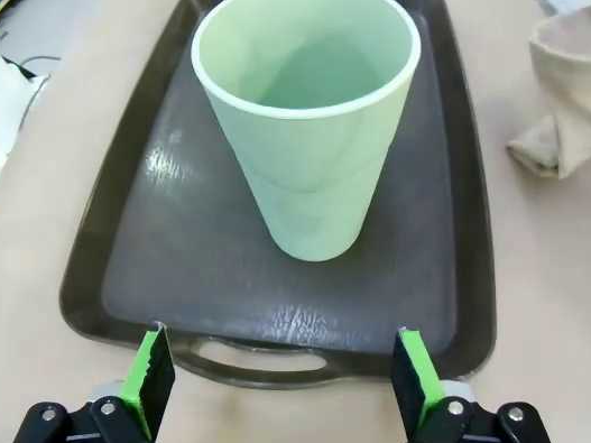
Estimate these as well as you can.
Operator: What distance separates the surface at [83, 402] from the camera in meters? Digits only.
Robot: 0.237
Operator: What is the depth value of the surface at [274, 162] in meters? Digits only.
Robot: 0.155
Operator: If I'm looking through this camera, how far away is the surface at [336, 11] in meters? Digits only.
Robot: 0.173
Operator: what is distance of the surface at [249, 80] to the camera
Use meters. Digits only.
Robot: 0.196
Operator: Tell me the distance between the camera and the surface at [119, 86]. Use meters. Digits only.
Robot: 0.369
